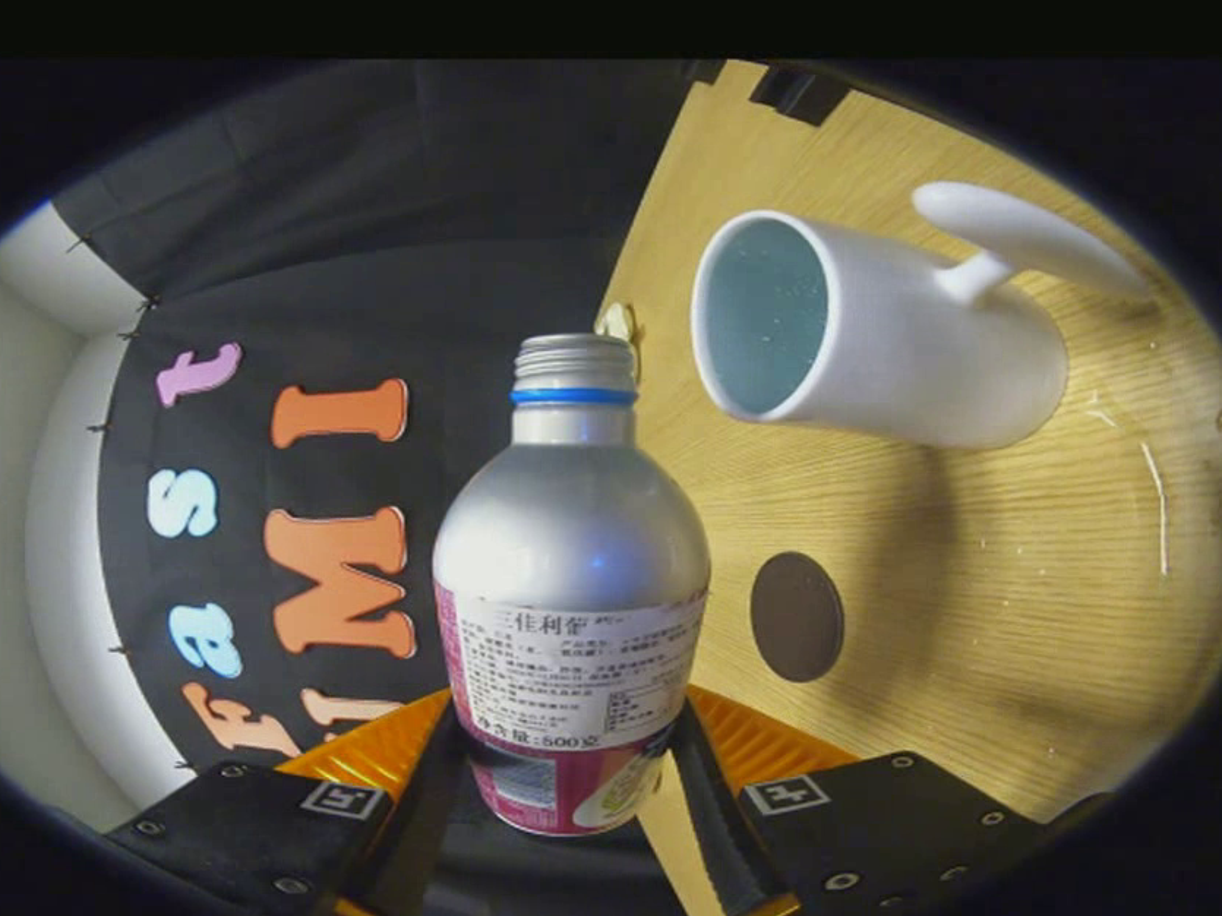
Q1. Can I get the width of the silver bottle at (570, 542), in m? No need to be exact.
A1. Maybe 0.06 metres.

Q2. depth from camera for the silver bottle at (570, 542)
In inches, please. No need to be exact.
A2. Roughly 4 inches.

